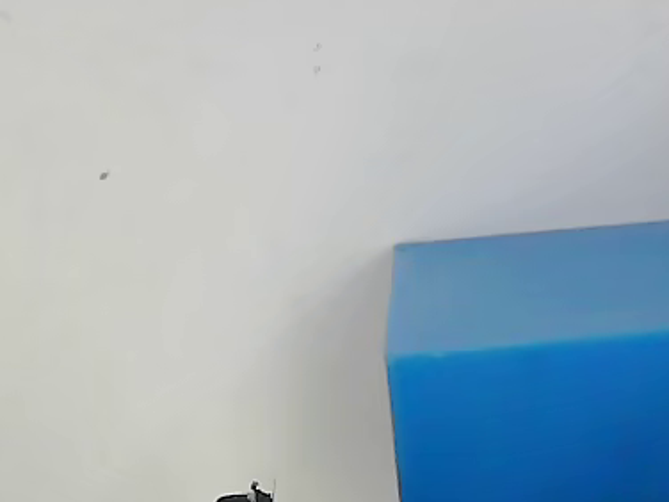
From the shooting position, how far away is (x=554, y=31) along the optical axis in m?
0.174

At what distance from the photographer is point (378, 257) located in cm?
18.3

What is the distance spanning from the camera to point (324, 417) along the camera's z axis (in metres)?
0.189

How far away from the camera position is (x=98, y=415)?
192 millimetres

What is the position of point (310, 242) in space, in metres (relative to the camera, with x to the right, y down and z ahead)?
(-0.004, -0.001, 0.183)

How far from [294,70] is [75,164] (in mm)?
36

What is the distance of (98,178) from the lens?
7.23 inches

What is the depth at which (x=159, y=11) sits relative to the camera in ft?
0.583

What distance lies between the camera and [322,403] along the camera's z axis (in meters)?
0.188

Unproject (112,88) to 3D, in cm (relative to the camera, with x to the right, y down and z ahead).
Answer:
(-3.3, -2.5, 18.1)

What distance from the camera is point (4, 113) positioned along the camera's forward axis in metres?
0.183

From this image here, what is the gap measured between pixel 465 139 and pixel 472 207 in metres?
0.010

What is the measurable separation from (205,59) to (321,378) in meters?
0.051

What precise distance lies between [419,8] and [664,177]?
0.044m

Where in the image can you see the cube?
(632, 481)
